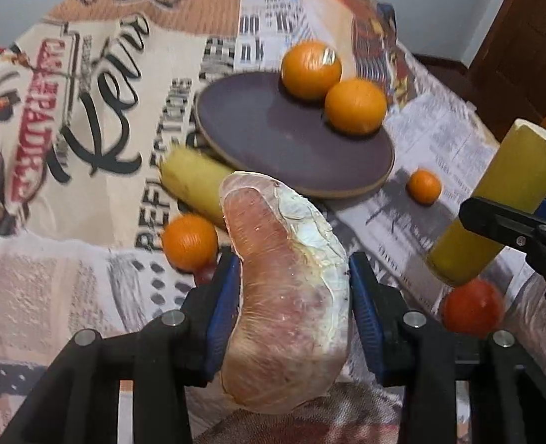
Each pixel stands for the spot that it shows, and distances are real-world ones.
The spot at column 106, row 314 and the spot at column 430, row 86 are 50.3 centimetres apart.
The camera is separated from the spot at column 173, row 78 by 31.3 centimetres.
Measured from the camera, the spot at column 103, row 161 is 23.4 centimetres away.
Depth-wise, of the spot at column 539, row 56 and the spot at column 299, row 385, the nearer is the spot at column 299, row 385.
